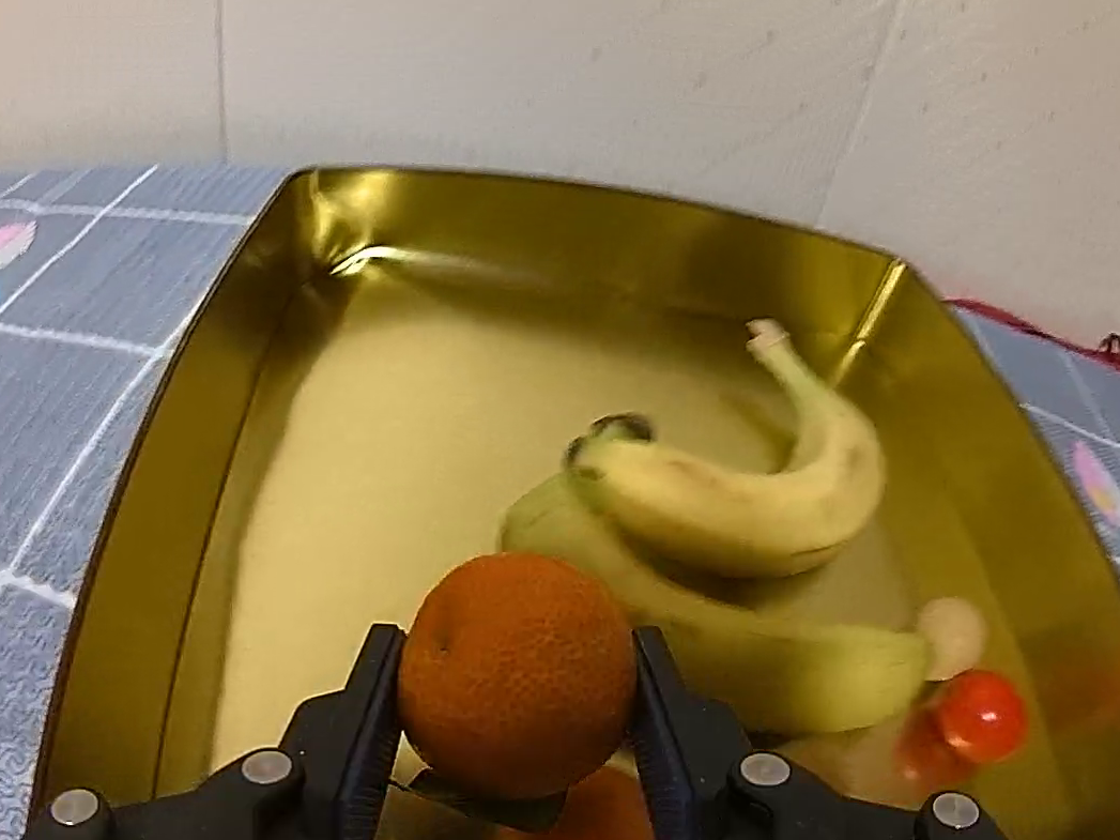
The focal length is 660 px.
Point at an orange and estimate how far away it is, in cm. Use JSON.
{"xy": [519, 656], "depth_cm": 9.4}
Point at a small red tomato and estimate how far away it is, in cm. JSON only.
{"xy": [977, 714], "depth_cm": 14.4}
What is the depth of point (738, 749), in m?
0.081
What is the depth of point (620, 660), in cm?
9.9
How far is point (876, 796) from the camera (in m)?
0.145
